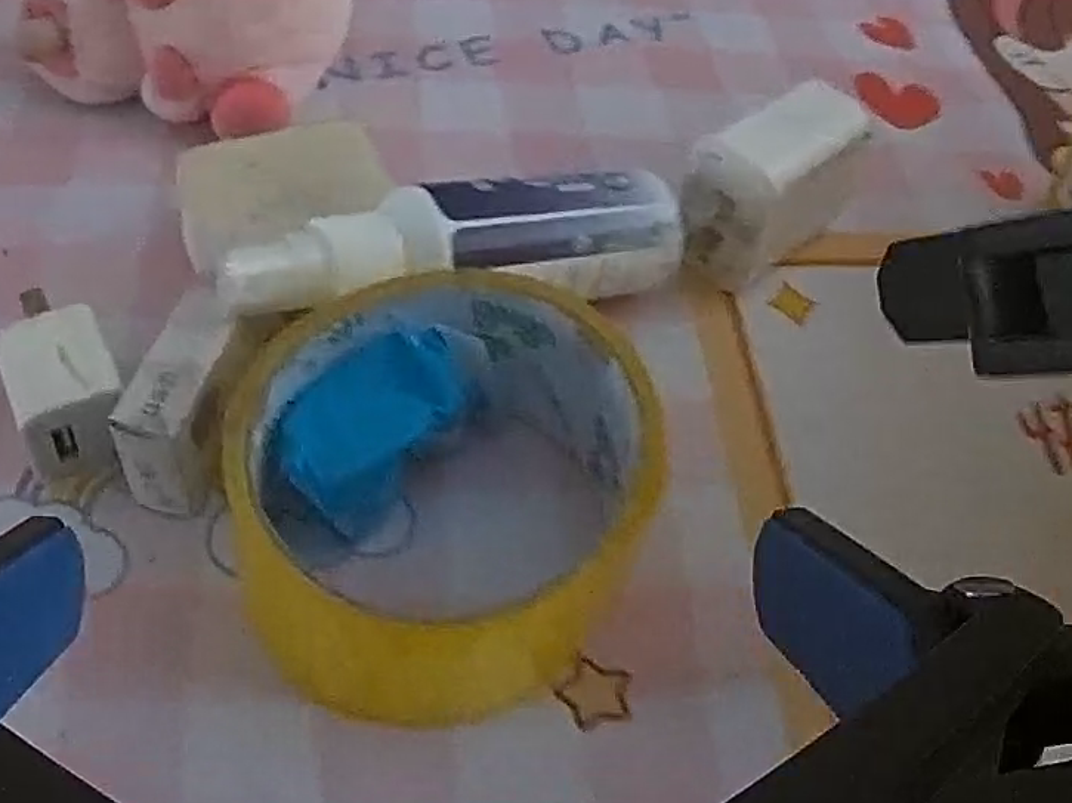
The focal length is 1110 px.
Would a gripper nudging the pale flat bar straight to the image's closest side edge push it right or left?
left

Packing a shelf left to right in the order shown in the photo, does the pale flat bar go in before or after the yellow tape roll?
before

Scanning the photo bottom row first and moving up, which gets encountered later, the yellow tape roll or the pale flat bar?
the pale flat bar

